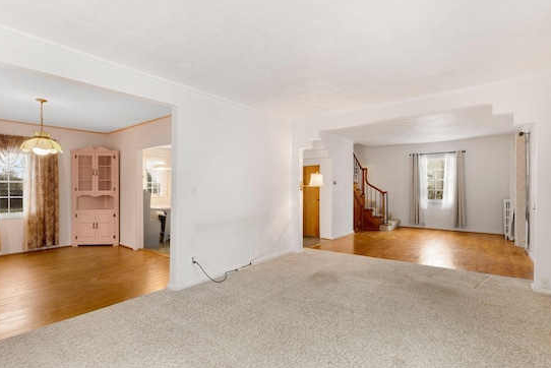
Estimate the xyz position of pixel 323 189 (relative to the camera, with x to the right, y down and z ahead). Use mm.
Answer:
(1212, 144, 7298)

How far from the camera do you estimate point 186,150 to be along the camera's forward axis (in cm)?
382

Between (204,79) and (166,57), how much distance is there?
64cm

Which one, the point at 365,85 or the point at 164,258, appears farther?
the point at 164,258

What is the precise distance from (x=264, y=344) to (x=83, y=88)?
3844mm

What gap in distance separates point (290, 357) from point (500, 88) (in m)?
3.98

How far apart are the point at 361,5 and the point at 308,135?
349 cm

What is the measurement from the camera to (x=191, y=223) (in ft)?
12.7

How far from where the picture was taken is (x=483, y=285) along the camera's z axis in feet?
12.1

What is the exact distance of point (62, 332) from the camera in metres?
2.58

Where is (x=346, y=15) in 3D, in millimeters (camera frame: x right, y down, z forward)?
(537, -1271, 2230)

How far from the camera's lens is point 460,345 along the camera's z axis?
2306mm

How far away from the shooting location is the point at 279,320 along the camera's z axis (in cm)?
277

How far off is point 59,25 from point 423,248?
21.3 ft

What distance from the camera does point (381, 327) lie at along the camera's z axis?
2.61 metres

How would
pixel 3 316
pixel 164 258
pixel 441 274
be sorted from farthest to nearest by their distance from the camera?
1. pixel 164 258
2. pixel 441 274
3. pixel 3 316

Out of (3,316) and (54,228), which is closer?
(3,316)

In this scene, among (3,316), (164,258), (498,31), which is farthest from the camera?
(164,258)

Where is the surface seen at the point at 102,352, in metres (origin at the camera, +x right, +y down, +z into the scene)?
(-1.34, 1.30, 2.27)

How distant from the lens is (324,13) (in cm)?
221

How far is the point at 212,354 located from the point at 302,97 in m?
3.36

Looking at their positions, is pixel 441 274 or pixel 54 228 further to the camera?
pixel 54 228

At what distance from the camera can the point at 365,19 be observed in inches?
89.8
